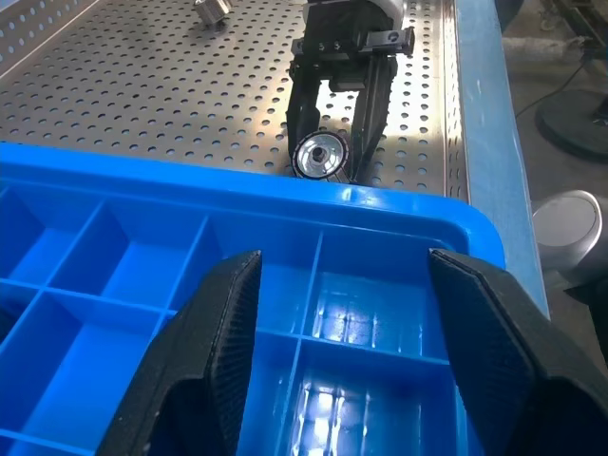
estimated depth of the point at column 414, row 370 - 14.4 centimeters
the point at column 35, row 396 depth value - 15.8 centimeters
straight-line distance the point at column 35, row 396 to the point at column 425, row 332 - 17.4 centimeters
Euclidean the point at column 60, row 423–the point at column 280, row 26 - 39.1 centimeters
